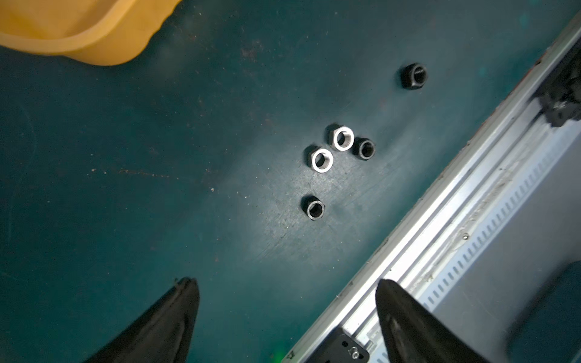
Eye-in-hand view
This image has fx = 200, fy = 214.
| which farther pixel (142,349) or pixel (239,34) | Pixel (239,34) |
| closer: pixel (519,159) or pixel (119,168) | Pixel (119,168) |
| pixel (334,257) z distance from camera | 24.7cm |
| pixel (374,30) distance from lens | 21.4cm |
